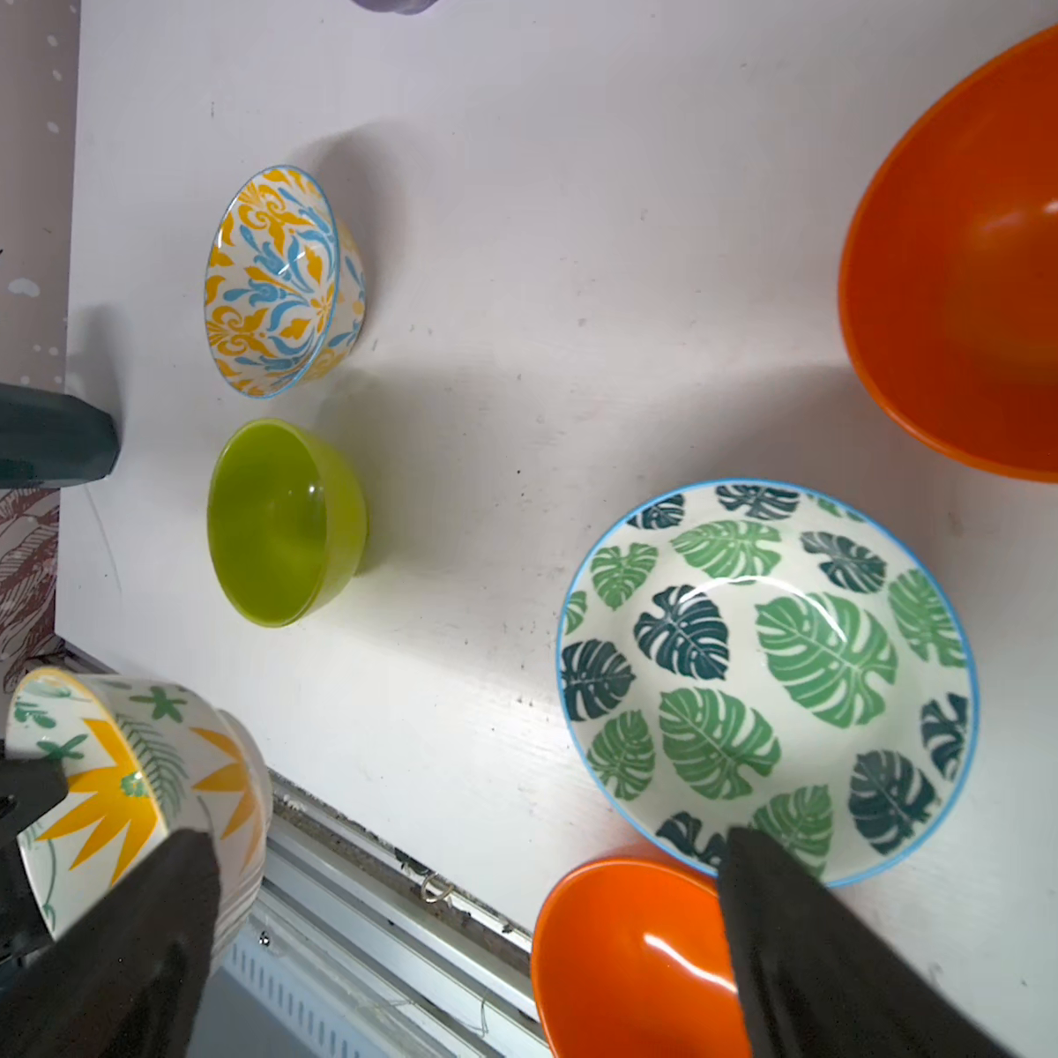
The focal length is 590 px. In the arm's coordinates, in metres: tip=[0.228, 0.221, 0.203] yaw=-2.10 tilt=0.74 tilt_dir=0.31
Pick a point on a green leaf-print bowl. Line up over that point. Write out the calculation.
Green leaf-print bowl: pixel (766, 679)
Going straight down, the gripper lands at: (710, 665)
Offset right in the image ≈ 0.020 m
Offset up in the image ≈ -0.002 m
Image right, in the arm's axes = (cos(yaw), sin(yaw)) = (cos(-2.10), sin(-2.10)) = (-0.505, -0.863)
Image up, in the arm's axes = (-sin(yaw), cos(yaw)) = (0.863, -0.505)
Move = offset right × image right + offset up × image up = 0.020 × (-0.505, -0.863) + (-0.002) × (0.863, -0.505) = (-0.012, -0.016) m
Target = tip + move = (0.228, 0.221) + (-0.012, -0.016) = (0.216, 0.205) m
Length of the move = √((-0.012)² + (-0.016)²) = 0.02000 m
Already lined up (within 0.02 m)? 0.02000 ≥ 0.02, so no
